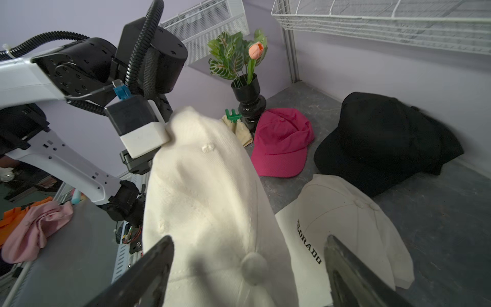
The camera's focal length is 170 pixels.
Which direction, right or left from the camera's perspective, does the lettered cap at pixel column 353, row 220 travel if someone pushes it directly toward the cream brimmed fabric cap at pixel column 212, row 186?
left

If the gripper moved a little to the left in this view, would it get closer to the lettered cap at pixel column 353, row 220?
no

Suppose a leash fixed at the camera lets a toy go as far as the lettered cap at pixel column 353, row 220 at most. Could the toy get to the cream brimmed fabric cap at pixel column 212, row 186?
yes

